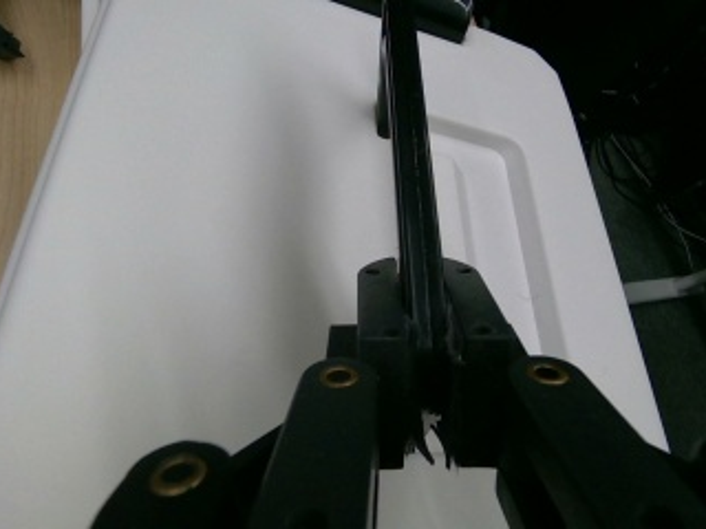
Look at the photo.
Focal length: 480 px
Camera distance of the spot at pixel [693, 413]?
[A] 1.35 m
[B] 0.96 m
Answer: [A] 1.35 m
The spot at pixel [576, 100] vs the spot at pixel [572, 455], which is nearer the lens?
[A] the spot at pixel [572, 455]
[B] the spot at pixel [576, 100]
Answer: [A] the spot at pixel [572, 455]
distance the spot at pixel [689, 278] and the spot at pixel [702, 281]
[A] 0.02 m
[B] 0.04 m
Answer: [B] 0.04 m
how far is the spot at pixel [640, 455] from the spot at pixel [693, 413] in real life
[A] 1.66 m
[B] 0.65 m
[C] 1.04 m
[D] 2.67 m
Answer: [A] 1.66 m
please estimate depth for the spot at pixel [689, 278]
[A] 1.43 m
[B] 0.87 m
Answer: [A] 1.43 m
Assess if the spot at pixel [601, 120] is at a larger distance from the camera than the spot at pixel [640, 455].
[A] Yes
[B] No
Answer: [A] Yes
Camera distance of the spot at pixel [702, 281]?
[A] 0.40 m
[B] 0.22 m
[C] 0.75 m
[D] 1.40 m
Answer: [D] 1.40 m
How long would a straight line from the spot at pixel [572, 455] to the spot at pixel [576, 100] be?
[A] 3.65 m
[B] 1.67 m
[C] 8.02 m
[D] 0.76 m
Answer: [B] 1.67 m
